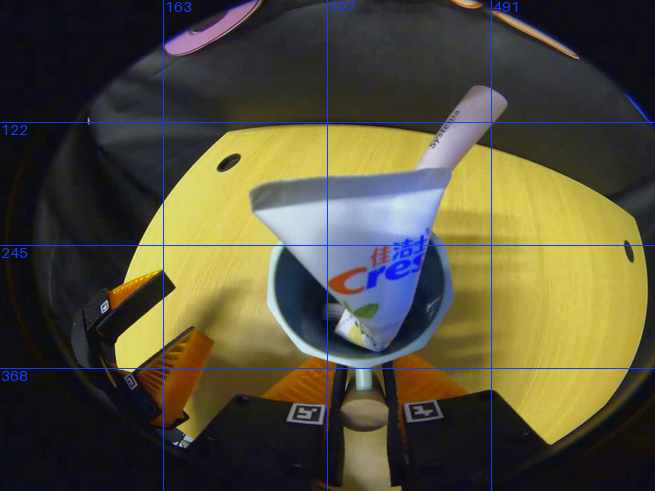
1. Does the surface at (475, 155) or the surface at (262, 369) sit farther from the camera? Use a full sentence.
When the surface at (475, 155) and the surface at (262, 369) are compared by camera distance, the farther is the surface at (475, 155).
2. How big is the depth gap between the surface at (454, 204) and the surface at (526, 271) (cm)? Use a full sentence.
In this image, the surface at (454, 204) is behind the surface at (526, 271) by roughly 5.6 centimetres.
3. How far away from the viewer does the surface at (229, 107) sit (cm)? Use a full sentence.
The distance between the lens and the surface at (229, 107) is 35.8 centimetres.
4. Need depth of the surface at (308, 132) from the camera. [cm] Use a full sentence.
From the viewpoint of this photo, the surface at (308, 132) is 32.3 centimetres away.
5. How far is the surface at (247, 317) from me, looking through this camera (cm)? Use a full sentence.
In this image, the depth of the surface at (247, 317) is roughly 20.0 centimetres.
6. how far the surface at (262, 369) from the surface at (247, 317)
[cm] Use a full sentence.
A straight line from the surface at (262, 369) to the surface at (247, 317) would be 6.1 centimetres long.
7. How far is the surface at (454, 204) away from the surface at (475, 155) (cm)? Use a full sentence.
The surface at (475, 155) lies at a distance from the surface at (454, 204) of about 12.0 centimetres.
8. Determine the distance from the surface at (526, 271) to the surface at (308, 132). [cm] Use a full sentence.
As the crow flies, the surface at (526, 271) to the surface at (308, 132) is 38.1 centimetres.
